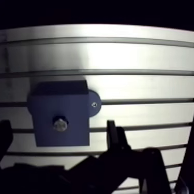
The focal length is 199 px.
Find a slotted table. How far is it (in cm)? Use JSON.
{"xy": [144, 57], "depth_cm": 30.0}
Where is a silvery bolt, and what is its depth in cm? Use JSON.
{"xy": [60, 123], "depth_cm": 24.2}
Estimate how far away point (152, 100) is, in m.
0.335
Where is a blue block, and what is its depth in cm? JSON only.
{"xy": [72, 111], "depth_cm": 24.7}
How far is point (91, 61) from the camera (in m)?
0.297
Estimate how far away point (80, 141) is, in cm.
26.2
